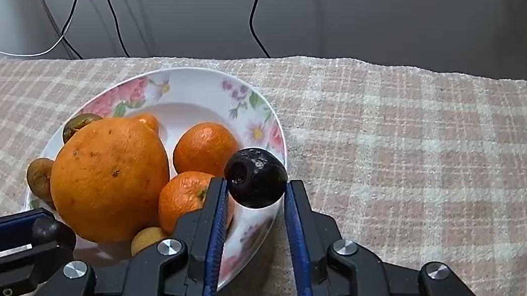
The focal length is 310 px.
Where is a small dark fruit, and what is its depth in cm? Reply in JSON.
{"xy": [256, 177], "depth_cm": 11.0}
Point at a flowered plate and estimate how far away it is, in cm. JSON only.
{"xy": [184, 98], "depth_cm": 22.0}
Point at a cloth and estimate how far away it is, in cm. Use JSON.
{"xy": [477, 175], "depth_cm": 15.7}
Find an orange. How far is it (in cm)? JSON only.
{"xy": [111, 170], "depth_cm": 13.4}
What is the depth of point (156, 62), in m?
0.304
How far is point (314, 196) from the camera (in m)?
0.173
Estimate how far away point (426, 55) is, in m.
0.368
